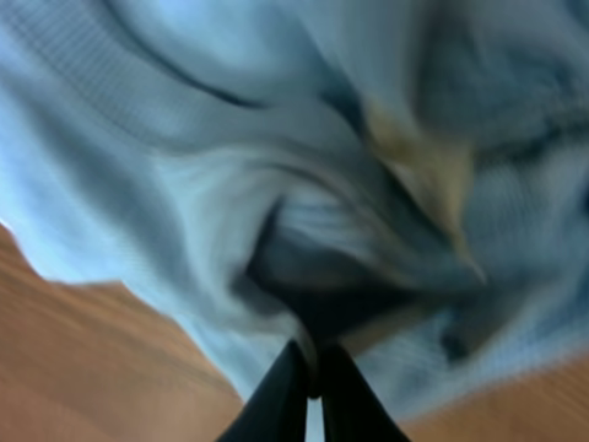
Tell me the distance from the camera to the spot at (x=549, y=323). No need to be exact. 13 cm
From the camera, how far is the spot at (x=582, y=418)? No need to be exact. 14 cm
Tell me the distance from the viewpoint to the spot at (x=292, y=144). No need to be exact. 13 cm
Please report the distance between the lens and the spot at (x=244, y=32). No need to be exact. 13 cm
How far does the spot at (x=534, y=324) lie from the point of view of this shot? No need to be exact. 13 cm
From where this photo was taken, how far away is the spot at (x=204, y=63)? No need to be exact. 13 cm
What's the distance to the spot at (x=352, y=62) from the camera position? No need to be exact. 12 cm
